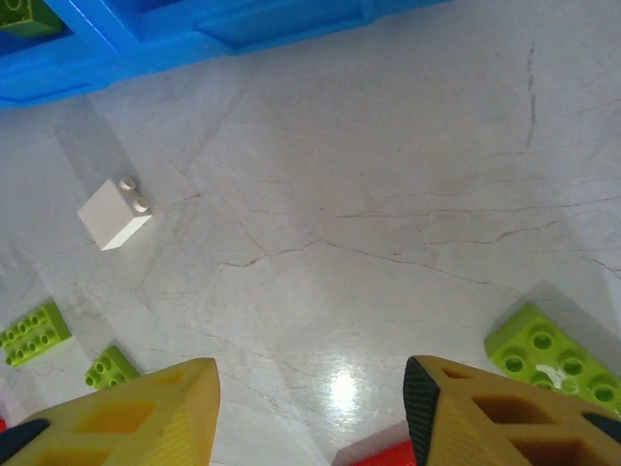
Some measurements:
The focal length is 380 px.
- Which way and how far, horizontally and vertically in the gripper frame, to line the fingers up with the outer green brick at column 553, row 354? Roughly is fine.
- right by 0.11 m, then down by 0.05 m
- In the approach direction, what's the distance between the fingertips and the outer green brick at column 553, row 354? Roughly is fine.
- about 0.06 m
